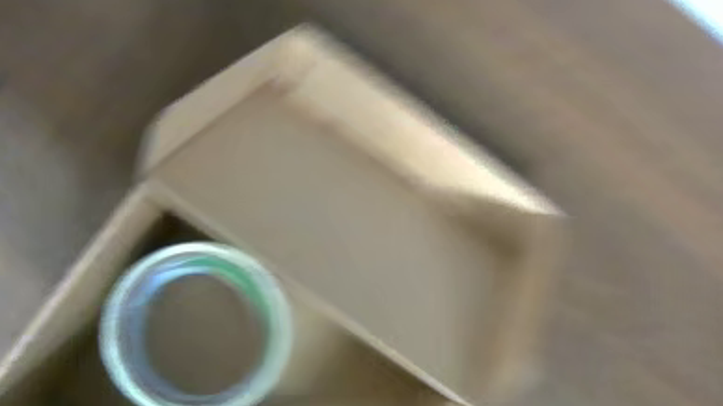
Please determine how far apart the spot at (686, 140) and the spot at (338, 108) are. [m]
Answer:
Measured in 3D, the distance from the spot at (686, 140) to the spot at (338, 108) is 0.252 m.
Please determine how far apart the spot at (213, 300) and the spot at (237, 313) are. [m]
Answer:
Measured in 3D, the distance from the spot at (213, 300) to the spot at (237, 313) is 0.017 m.
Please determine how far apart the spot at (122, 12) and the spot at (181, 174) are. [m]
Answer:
Measured in 3D, the distance from the spot at (122, 12) to the spot at (181, 174) is 0.165 m.
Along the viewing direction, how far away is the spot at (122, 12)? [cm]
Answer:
Looking through the camera, the spot at (122, 12) is about 40.2 cm away.
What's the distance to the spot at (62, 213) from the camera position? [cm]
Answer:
The z-distance from the camera to the spot at (62, 213) is 37.6 cm.
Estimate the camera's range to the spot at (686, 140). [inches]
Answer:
From where the picture was taken, the spot at (686, 140) is about 17.1 in away.
